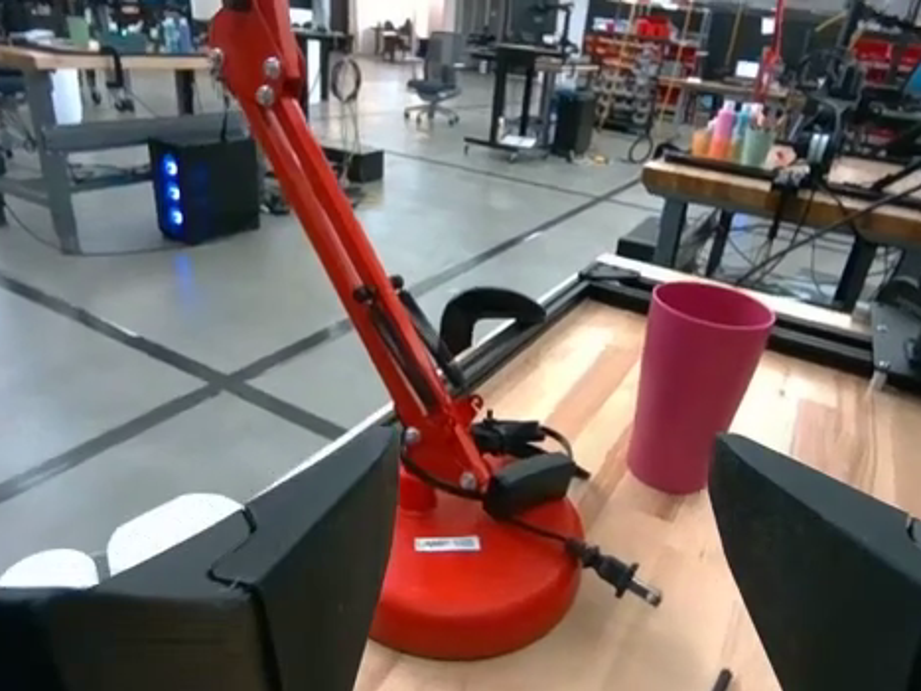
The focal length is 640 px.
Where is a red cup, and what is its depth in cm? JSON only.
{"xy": [707, 332], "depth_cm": 37.6}
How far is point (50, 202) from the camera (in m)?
2.784
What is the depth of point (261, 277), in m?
2.880
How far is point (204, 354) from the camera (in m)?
2.213
